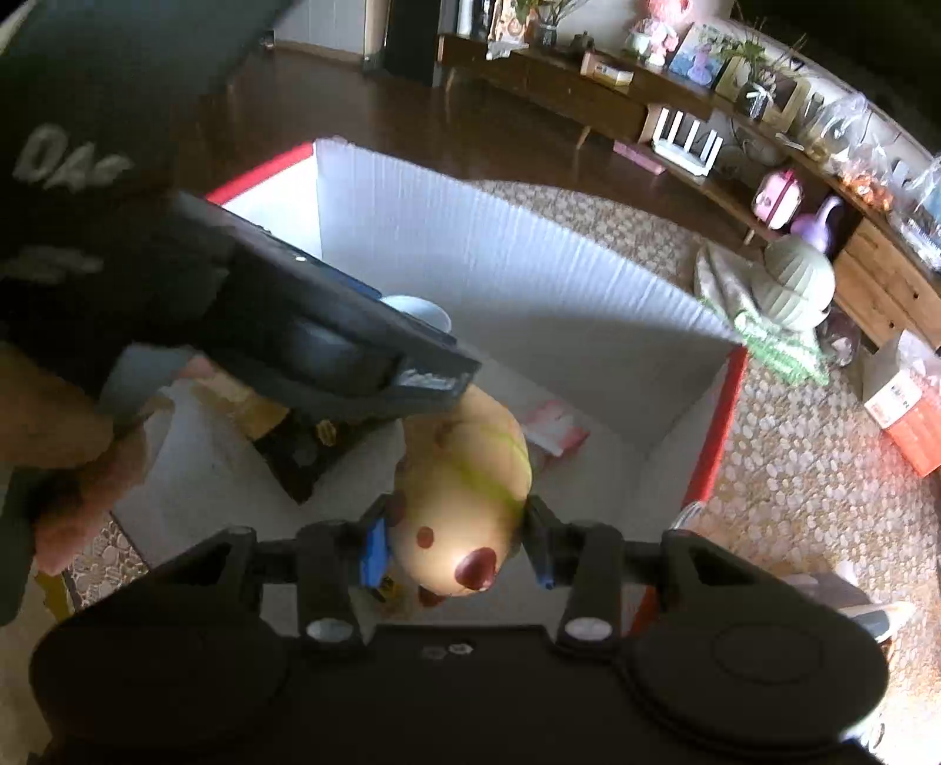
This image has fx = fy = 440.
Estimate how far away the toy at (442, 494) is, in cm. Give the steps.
Actual size ~ 3.7 cm
Edges: (395, 486), (522, 508)
Size in the image = sqrt((522 - 395)**2 + (508 - 486)**2) = 129 px
Distance = focal length * actual size / size in the image = 440 * 3.7 / 129 = 12.6 cm
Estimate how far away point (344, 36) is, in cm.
209.1
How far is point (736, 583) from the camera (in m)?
0.068
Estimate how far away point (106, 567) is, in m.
0.180
